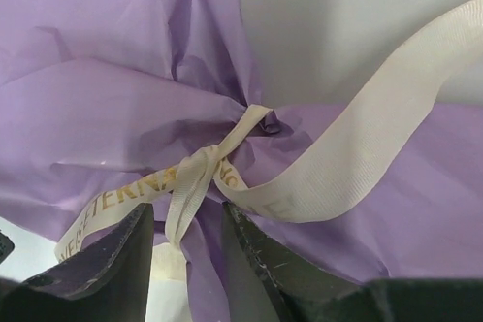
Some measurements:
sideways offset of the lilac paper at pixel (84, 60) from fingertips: 0.047 m left
